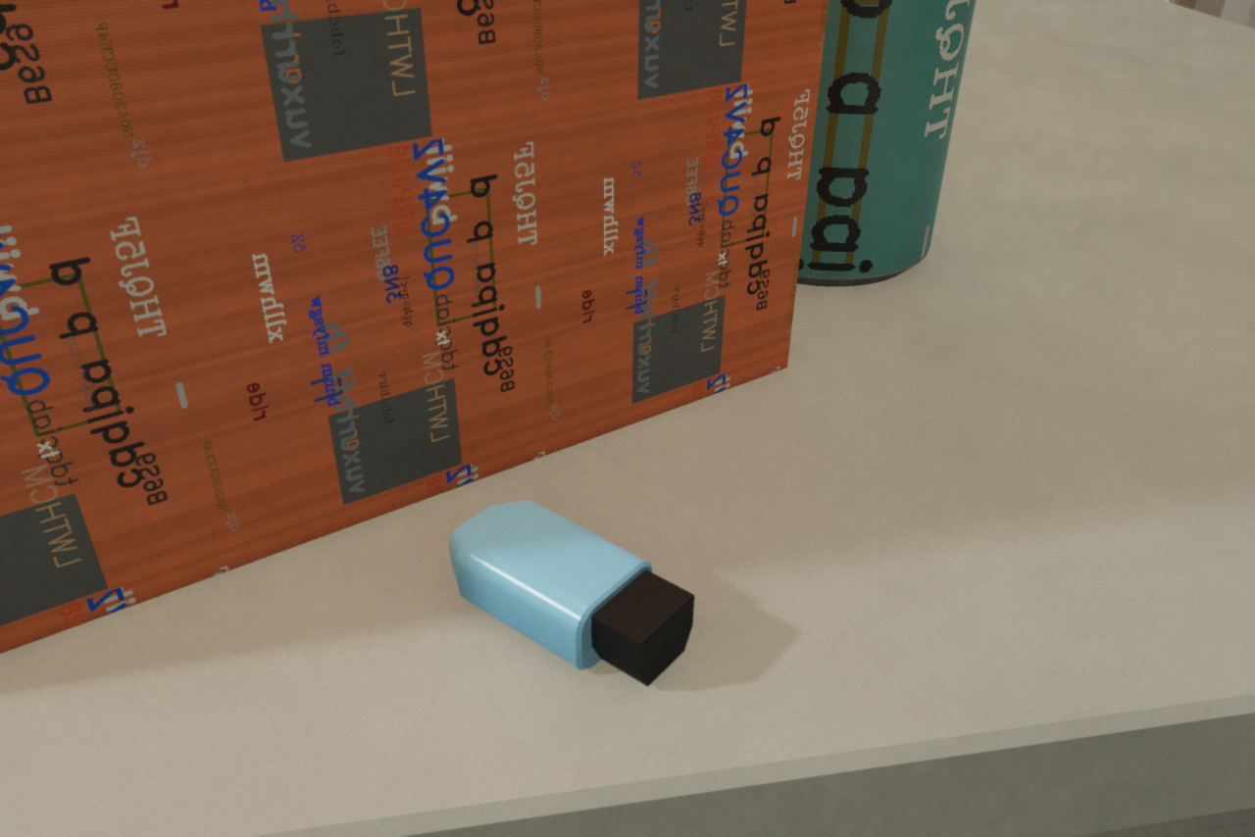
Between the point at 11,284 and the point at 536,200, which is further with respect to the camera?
the point at 536,200

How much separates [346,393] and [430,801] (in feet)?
0.24

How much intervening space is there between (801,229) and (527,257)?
0.233 feet

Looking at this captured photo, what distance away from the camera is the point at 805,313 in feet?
0.90

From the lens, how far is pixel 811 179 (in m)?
0.27

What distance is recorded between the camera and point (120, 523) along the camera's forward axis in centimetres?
16.7

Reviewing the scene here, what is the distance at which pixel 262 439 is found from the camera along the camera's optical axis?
6.88 inches

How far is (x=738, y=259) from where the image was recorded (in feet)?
0.73

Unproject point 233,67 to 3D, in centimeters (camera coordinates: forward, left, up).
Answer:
(14.5, 5.6, 5.0)

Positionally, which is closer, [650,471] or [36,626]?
[36,626]

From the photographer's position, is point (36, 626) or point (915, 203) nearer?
point (36, 626)

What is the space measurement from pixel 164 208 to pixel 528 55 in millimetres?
63

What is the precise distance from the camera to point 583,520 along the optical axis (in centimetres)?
19.8

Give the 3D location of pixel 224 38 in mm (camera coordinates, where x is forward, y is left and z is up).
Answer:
(143, 57, 53)

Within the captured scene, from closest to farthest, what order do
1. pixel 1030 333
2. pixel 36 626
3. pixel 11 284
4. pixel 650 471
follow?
pixel 11 284, pixel 36 626, pixel 650 471, pixel 1030 333

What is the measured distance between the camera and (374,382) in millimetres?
182

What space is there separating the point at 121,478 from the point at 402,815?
7.1 centimetres

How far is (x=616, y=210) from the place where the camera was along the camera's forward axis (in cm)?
19.6

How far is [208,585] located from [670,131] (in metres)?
0.12

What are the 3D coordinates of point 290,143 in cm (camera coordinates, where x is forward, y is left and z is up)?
(15.5, 5.1, 4.2)

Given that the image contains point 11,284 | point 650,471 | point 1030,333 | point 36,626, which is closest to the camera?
point 11,284

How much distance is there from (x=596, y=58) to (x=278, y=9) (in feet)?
0.18

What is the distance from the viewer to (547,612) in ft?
0.53
